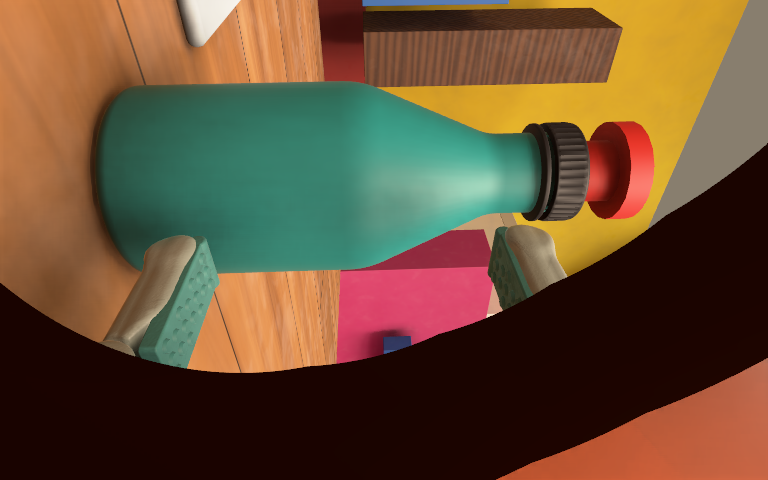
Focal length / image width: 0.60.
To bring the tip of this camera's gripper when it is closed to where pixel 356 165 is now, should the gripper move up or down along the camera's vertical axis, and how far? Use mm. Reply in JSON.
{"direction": "up", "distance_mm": 23}

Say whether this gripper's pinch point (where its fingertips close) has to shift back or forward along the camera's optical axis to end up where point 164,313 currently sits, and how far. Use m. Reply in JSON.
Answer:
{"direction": "back", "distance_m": 0.025}

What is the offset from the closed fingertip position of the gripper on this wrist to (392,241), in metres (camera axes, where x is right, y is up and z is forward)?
(0.010, 0.003, 0.018)

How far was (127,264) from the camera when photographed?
5.58 inches

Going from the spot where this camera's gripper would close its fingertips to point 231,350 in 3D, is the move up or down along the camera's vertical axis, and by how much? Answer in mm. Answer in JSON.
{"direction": "down", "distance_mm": 54}

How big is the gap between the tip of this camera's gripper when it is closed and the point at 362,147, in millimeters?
28

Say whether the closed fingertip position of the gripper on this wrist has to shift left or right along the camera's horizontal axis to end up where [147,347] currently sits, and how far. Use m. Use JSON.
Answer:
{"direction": "left", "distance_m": 0.037}

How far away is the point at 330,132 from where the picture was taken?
12.5 centimetres

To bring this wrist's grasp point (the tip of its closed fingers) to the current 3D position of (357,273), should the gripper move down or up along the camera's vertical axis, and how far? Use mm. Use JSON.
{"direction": "down", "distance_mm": 84}

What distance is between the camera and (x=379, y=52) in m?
1.279

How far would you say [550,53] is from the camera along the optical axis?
1299mm

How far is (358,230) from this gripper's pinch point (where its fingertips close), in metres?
0.012

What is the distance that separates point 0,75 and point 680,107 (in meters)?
2.166

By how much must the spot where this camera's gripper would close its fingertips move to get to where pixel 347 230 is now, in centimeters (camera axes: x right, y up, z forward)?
(-0.2, 0.6, 1.0)

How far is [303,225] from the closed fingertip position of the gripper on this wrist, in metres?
0.018

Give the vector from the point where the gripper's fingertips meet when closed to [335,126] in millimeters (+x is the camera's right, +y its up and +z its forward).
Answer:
(-5, 33, 6)

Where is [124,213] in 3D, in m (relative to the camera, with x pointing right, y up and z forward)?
(-0.069, 0.007, 0.125)

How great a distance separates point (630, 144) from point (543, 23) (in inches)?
52.86

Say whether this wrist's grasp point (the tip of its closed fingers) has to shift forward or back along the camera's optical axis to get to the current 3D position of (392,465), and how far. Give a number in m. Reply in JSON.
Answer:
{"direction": "back", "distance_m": 0.098}

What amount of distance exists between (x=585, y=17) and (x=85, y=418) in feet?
5.213
